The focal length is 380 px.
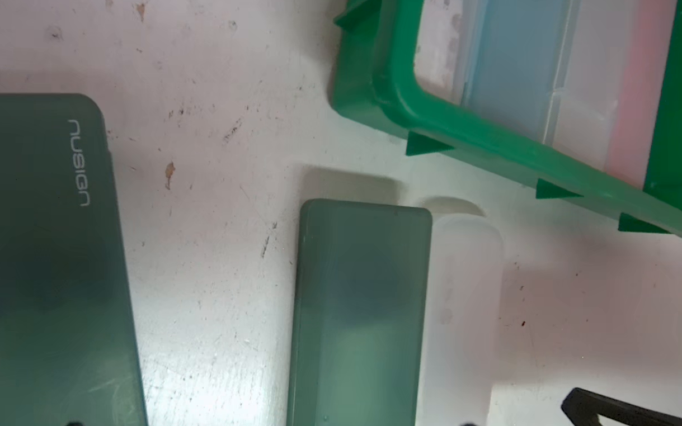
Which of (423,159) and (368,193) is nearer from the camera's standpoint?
(368,193)

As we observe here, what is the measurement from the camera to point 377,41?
0.488ft

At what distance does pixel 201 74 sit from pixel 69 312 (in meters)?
0.10

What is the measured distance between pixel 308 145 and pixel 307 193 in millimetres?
23

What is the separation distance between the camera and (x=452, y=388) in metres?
0.27

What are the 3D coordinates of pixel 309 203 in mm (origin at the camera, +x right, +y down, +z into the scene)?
(-16, -4, 187)

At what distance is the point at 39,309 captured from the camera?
0.348 ft

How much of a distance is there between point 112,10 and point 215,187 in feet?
0.25

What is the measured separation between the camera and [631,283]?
41.1cm

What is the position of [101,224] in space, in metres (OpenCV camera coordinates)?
(-0.082, 0.004, 0.116)

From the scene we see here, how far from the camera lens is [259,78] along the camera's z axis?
6.93 inches

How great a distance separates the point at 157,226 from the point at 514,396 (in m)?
0.29

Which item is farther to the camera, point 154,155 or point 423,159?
point 423,159

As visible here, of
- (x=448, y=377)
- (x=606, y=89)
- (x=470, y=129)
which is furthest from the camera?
(x=606, y=89)

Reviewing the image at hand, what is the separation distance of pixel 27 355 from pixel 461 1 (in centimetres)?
22.8

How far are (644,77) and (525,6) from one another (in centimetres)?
15.2

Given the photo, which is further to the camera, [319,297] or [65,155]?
[319,297]

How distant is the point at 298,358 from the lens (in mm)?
184

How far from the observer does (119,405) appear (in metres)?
0.12

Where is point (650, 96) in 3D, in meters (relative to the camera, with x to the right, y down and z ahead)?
(0.238, -0.084, 0.355)

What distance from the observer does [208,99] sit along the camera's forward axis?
16.2 cm

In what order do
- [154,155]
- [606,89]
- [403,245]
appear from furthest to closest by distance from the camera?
[606,89]
[403,245]
[154,155]

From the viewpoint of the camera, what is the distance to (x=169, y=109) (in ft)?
0.50
